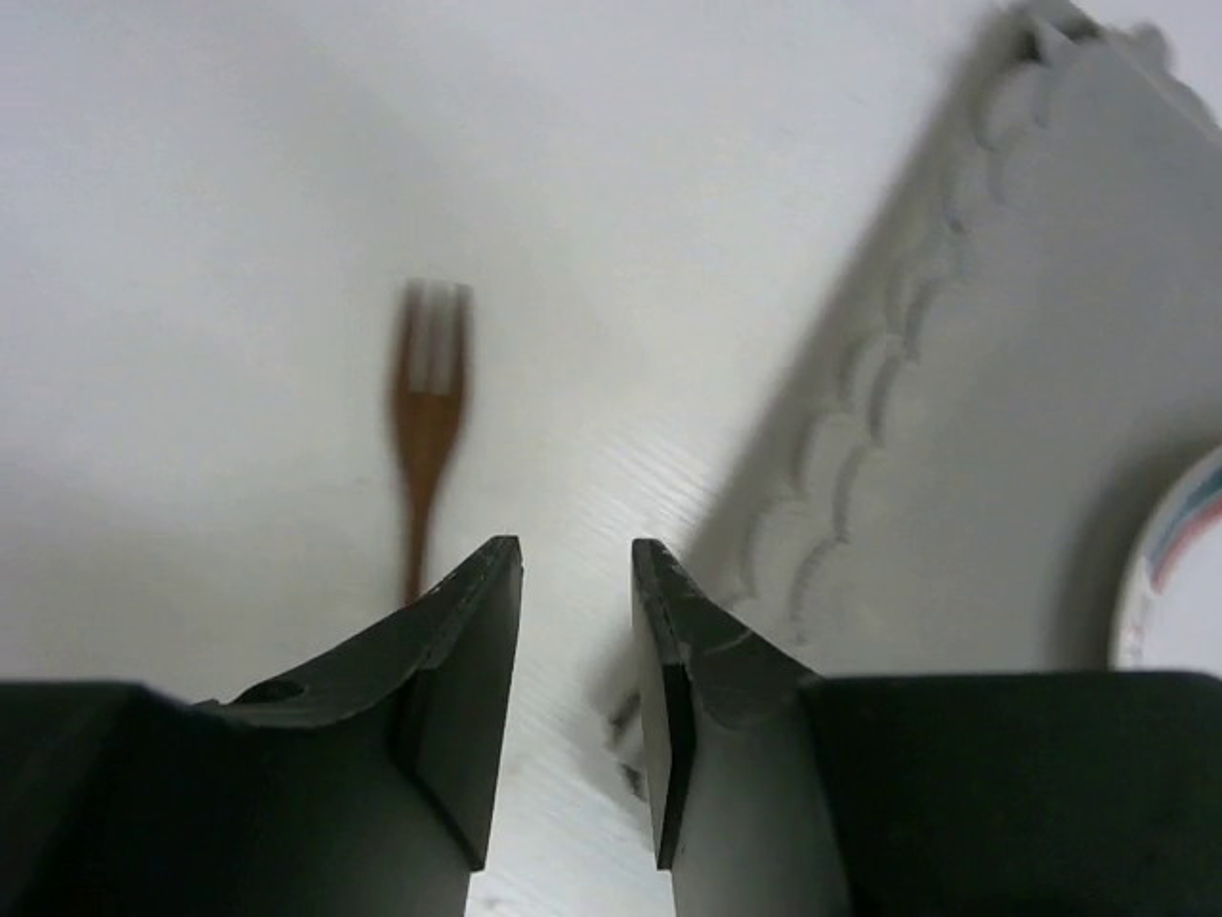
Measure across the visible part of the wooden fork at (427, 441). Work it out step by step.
Actual size ≈ 1.9 cm
Opposite edges: (393, 439), (455, 443)
Size in pixels = √((455 - 393)² + (443 - 439)²) = 62 px
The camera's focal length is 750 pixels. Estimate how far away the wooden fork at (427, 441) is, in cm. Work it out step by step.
Distance = focal length × actual size / size in pixels = 750 × 1.9 / 62 = 23.0 cm
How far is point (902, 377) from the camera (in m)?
0.254
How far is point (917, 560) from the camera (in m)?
0.253
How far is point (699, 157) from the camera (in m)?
0.260
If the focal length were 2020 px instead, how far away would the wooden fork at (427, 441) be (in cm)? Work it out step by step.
Distance = focal length × actual size / size in pixels = 2020 × 1.9 / 62 = 61.9 cm
